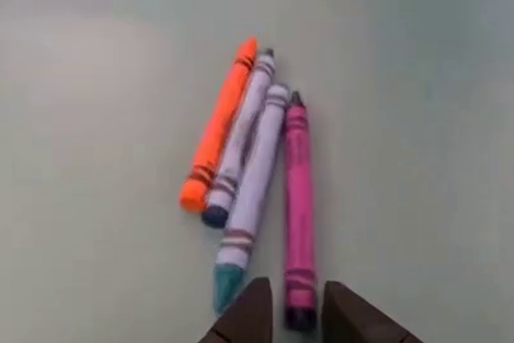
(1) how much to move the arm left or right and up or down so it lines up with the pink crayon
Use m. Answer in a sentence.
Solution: Slide 0.001 m left and 0.022 m up.
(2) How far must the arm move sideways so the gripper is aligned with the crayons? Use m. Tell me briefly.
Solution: Looks like 0.013 m left.
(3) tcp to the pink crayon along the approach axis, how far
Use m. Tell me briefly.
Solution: 0.013 m or so.
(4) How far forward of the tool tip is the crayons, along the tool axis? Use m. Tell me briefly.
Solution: Still 0.022 m.
